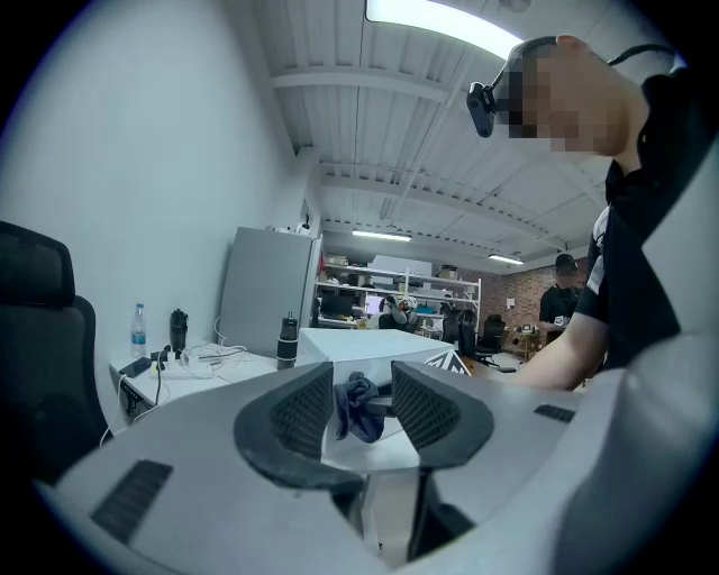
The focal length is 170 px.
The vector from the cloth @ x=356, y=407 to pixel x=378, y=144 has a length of 7.6 ft.
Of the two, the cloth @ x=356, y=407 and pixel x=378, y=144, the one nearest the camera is the cloth @ x=356, y=407.
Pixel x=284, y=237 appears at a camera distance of 3.2 ft.
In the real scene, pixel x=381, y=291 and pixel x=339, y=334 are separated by 9.8 ft, point to point.
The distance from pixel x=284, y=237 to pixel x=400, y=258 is 12.2 ft.
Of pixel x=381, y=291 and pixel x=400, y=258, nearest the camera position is pixel x=381, y=291.
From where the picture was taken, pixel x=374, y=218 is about 11.5 ft away.
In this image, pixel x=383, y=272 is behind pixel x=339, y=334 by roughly 10.4 ft.
